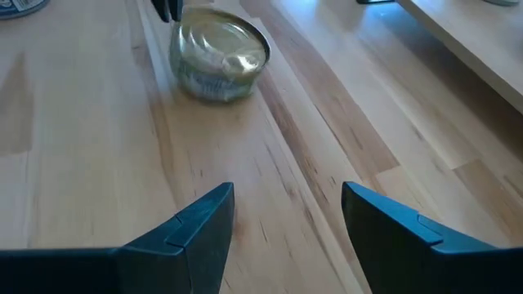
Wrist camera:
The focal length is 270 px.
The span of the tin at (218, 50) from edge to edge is 8 cm.
